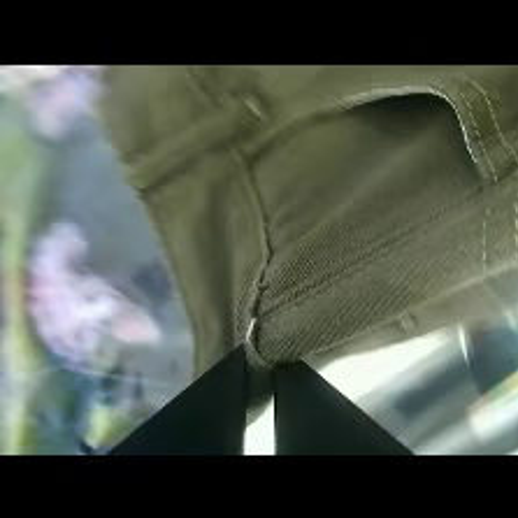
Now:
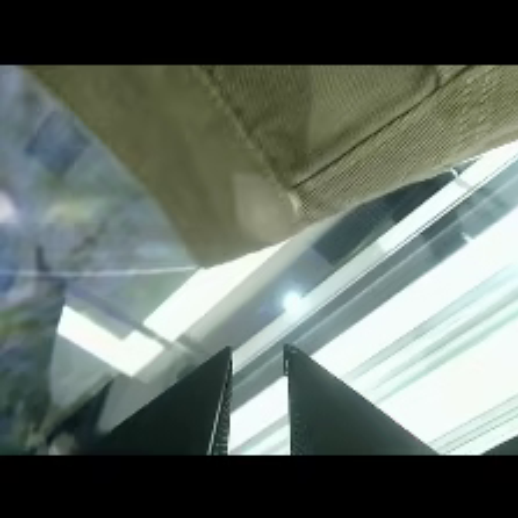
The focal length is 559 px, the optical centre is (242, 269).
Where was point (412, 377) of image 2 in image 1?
out of view
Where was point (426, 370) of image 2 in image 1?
out of view
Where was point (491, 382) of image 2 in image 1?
out of view
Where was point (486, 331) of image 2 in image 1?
out of view
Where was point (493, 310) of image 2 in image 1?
out of view
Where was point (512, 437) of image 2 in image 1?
out of view
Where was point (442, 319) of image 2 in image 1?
out of view
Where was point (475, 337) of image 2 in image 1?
out of view
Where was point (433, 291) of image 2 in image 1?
out of view
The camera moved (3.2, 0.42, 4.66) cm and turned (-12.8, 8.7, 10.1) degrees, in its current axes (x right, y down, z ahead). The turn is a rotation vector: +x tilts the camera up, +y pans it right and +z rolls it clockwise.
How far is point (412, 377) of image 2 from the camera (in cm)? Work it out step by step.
Match in image 1: out of view, so can't triangulate
Estimated depth ≈ 32.5 cm
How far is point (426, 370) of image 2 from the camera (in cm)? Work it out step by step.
Match in image 1: out of view, so can't triangulate
Estimated depth ≈ 32.2 cm
